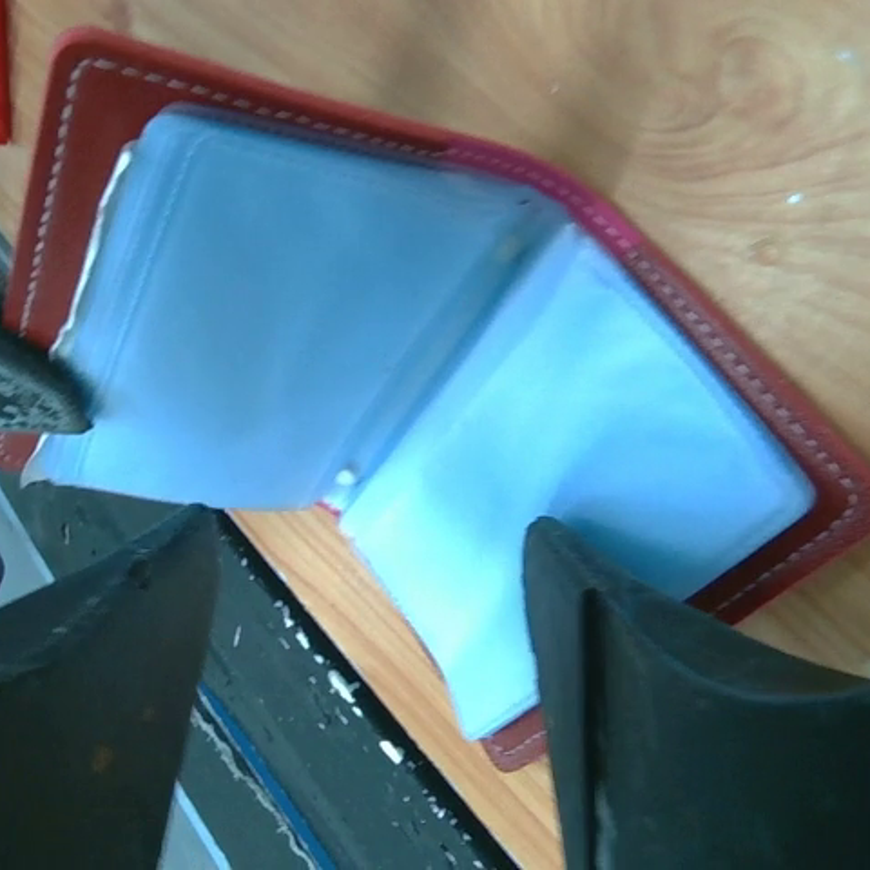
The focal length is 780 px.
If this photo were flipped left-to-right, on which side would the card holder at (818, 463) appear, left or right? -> left
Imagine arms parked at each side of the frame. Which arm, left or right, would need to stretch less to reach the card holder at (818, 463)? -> right
